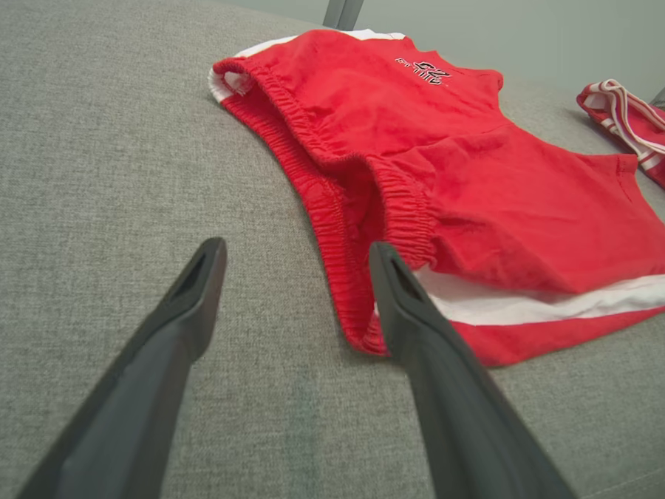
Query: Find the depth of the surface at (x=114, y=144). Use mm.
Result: Somewhere near 159 millimetres.
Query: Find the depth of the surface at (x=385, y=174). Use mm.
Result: Somewhere near 148 millimetres.
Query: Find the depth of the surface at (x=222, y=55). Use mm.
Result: Somewhere near 246 millimetres.
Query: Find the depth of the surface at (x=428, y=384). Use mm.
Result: Somewhere near 75 millimetres.
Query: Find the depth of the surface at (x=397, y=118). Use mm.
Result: Somewhere near 218 millimetres.
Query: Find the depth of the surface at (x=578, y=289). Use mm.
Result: Somewhere near 187 millimetres.
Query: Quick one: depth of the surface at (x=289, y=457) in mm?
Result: It's roughly 122 millimetres from the lens.
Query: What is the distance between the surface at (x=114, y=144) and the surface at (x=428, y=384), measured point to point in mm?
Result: The distance is about 166 millimetres.
